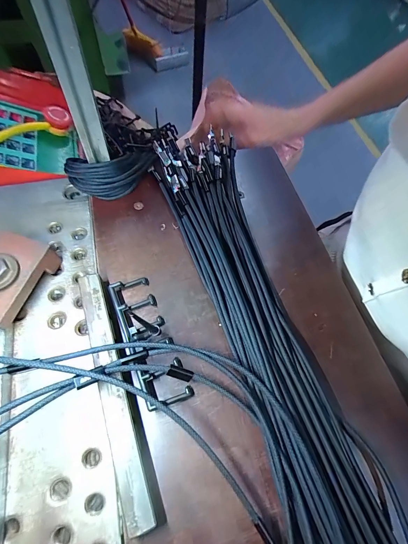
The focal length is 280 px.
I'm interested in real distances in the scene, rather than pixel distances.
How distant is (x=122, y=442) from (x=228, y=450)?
76mm

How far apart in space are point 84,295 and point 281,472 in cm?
19.4

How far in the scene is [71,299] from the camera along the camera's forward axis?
0.246 m

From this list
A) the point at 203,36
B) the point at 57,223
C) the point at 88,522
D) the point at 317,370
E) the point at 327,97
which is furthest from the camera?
the point at 203,36

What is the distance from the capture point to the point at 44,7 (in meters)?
0.172

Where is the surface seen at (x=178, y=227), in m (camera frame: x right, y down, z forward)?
(-0.026, -0.046, 0.287)

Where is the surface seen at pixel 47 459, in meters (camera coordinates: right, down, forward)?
(-0.108, 0.130, 0.193)

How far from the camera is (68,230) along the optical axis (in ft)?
0.919

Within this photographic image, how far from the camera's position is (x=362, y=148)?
0.851 metres

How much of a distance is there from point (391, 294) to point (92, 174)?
294 mm

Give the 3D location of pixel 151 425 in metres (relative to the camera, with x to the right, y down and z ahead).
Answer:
(-0.040, 0.115, 0.209)

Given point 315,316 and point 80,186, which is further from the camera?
point 80,186

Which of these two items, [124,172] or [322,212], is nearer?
[124,172]

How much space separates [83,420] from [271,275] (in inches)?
7.83

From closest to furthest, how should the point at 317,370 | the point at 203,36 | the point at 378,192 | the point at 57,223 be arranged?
the point at 317,370 → the point at 378,192 → the point at 57,223 → the point at 203,36

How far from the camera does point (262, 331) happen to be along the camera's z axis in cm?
23.5

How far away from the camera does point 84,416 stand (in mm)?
206

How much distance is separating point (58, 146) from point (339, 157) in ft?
2.595

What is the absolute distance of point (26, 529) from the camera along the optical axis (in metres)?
0.175

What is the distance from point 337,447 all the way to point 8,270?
0.282 m

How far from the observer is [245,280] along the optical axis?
257 millimetres

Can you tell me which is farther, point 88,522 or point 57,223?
point 57,223

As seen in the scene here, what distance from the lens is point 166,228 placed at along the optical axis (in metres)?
0.286
